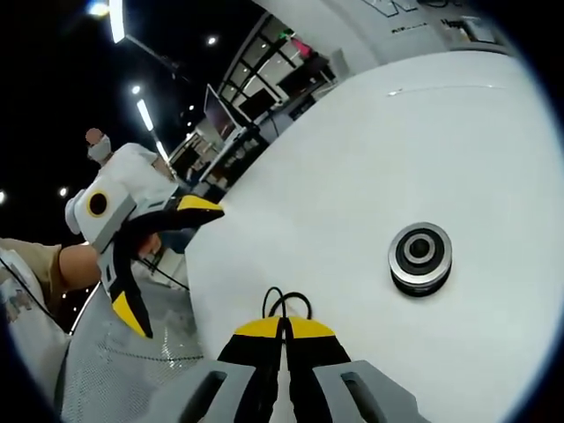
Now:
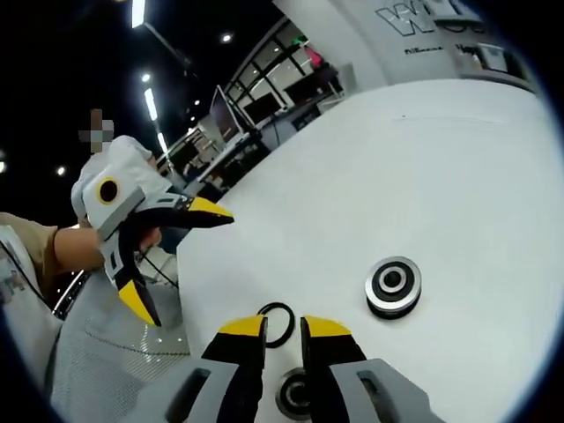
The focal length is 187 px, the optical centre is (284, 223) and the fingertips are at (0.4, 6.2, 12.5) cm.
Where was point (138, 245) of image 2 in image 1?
[137, 254]
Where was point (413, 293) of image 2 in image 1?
[445, 262]
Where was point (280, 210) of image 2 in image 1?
[284, 197]
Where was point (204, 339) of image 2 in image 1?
[218, 342]
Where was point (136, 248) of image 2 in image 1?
[134, 257]
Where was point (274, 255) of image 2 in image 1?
[282, 244]
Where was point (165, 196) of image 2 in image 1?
[156, 200]
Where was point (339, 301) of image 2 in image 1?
[360, 283]
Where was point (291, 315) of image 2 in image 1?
[308, 304]
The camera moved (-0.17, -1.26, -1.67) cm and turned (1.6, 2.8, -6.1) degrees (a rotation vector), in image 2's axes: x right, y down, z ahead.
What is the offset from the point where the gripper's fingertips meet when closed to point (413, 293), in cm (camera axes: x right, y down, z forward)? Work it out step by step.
Match in image 1: (445, 262)
Lens distortion: too large to triangulate
Depth by eye ≈ 9.3 cm
Right of the camera ≈ 8.4 cm
Down from the camera ≈ 4.5 cm
From the fingertips = (right, down, depth) − fingertips = (8.4, 4.5, 9.3) − (0.4, 6.2, 12.5) = (8.0, -1.7, -3.2) cm
Between the fingers? no
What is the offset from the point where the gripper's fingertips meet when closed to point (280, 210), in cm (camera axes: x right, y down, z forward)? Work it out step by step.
Match in image 1: (284, 197)
Lens distortion: small
Without the rotation = (284, 197) rotated by (-1.6, -2.8, 6.1) degrees = (277, 202)
Shift in y = 202 − 210 = -8 px, too small to triangulate
Depth by eye ≈ 30.8 cm
Right of the camera ≈ -0.6 cm
Down from the camera ≈ -2.3 cm
From the fingertips = (right, down, depth) − fingertips = (-0.6, -2.3, 30.8) − (0.4, 6.2, 12.5) = (-1.0, -8.5, 18.3) cm
Between the fingers? no
